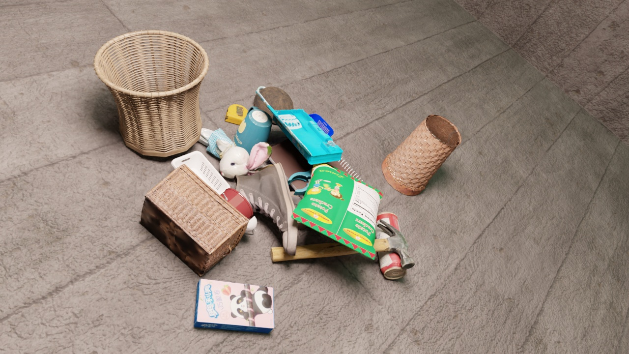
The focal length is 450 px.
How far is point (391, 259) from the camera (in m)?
1.11
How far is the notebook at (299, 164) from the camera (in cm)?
116.9
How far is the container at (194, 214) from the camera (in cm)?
92.2
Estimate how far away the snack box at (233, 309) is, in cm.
88.8
